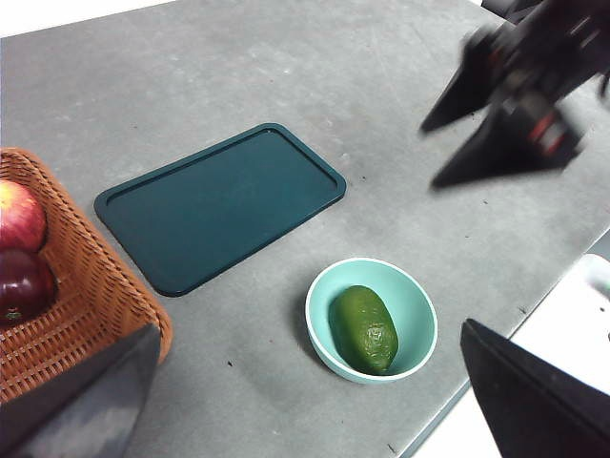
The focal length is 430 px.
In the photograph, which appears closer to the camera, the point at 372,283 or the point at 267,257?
the point at 372,283

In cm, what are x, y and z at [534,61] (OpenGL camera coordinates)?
(13.9, 10.5, -27.2)

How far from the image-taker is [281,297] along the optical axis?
1.470 feet

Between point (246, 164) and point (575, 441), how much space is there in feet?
1.682

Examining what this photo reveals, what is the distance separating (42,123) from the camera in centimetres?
55.8

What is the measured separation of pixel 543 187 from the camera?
615 millimetres

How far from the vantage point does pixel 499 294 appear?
0.488m

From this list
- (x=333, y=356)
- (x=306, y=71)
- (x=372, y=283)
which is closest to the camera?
(x=333, y=356)

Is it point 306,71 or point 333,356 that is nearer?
point 333,356

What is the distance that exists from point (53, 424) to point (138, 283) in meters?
0.301

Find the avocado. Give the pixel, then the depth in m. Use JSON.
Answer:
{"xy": [362, 329], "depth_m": 0.388}

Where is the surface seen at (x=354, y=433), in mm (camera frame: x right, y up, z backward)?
(36, -176, -375)

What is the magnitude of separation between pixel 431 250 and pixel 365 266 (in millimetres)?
125

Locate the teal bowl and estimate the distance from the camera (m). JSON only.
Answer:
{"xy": [416, 303], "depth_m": 0.416}

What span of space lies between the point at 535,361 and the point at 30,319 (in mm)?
415

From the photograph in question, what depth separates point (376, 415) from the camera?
1.274 feet

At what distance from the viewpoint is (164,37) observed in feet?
2.370

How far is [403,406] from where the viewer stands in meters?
0.396

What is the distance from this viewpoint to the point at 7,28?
0.654 metres
